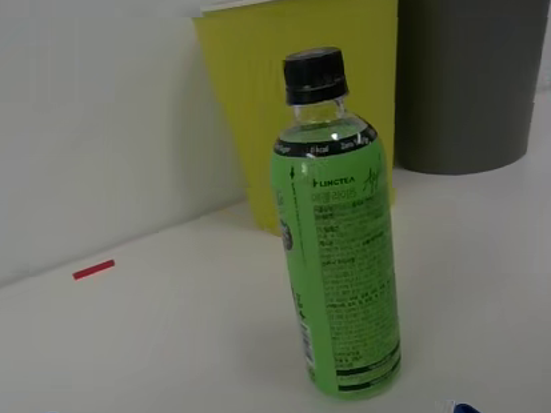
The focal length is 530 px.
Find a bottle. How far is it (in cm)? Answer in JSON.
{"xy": [340, 245], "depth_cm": 27.7}
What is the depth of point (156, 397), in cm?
37.5
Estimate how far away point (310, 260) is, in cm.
28.7
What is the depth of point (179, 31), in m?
0.563
